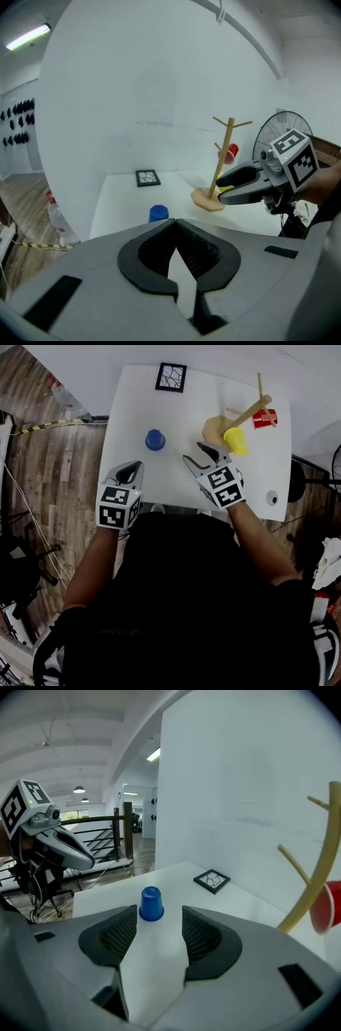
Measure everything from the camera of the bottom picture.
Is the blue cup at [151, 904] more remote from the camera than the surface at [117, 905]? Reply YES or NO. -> NO
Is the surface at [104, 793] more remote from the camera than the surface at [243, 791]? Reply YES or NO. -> YES
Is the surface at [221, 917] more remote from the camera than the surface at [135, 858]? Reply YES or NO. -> NO
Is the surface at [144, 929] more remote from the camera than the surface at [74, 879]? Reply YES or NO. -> NO
